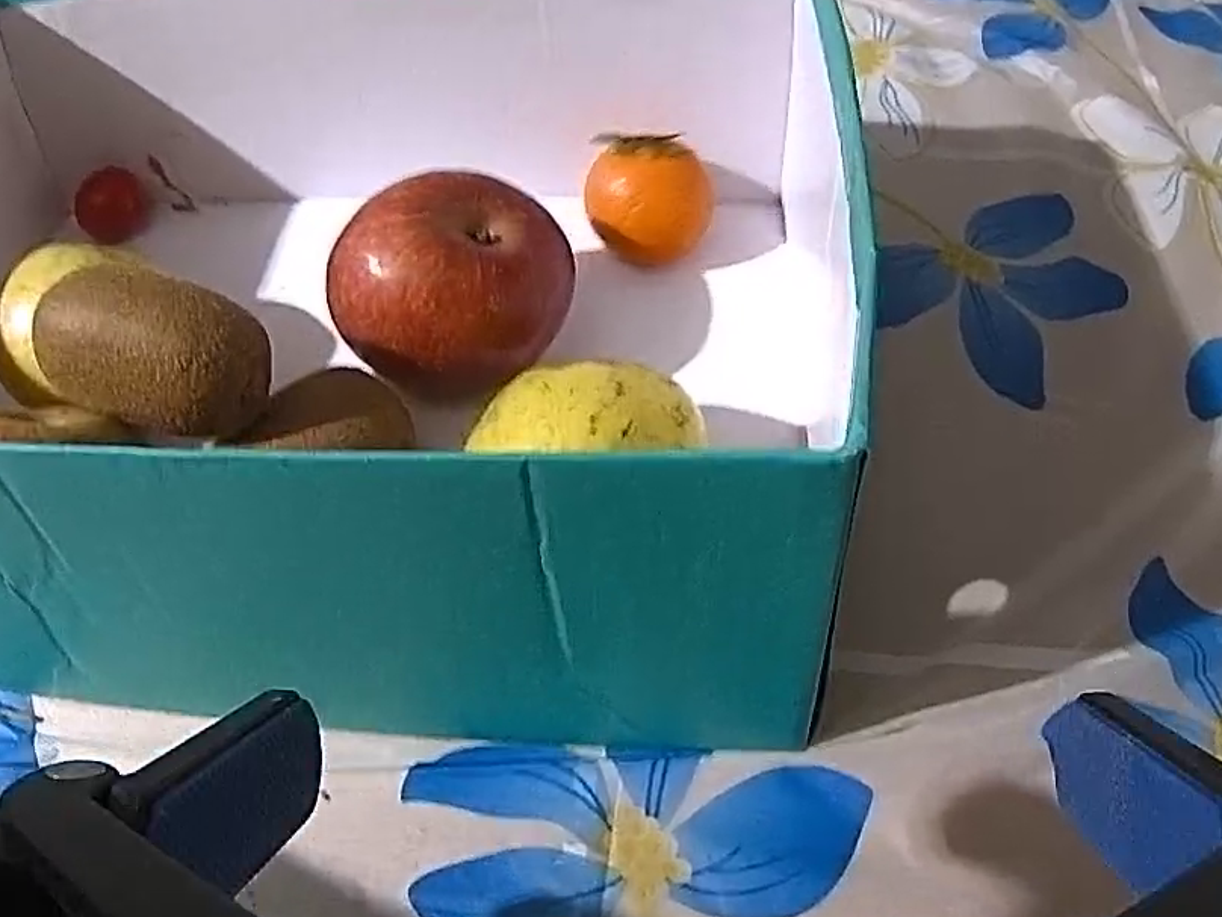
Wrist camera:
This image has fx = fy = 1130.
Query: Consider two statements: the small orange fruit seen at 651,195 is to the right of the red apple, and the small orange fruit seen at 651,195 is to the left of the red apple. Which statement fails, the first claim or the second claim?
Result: the second claim
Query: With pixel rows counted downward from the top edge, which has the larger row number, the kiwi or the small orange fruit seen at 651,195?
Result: the kiwi
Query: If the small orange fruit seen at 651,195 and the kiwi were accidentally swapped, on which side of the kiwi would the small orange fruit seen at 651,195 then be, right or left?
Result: left
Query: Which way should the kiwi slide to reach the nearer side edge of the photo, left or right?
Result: left
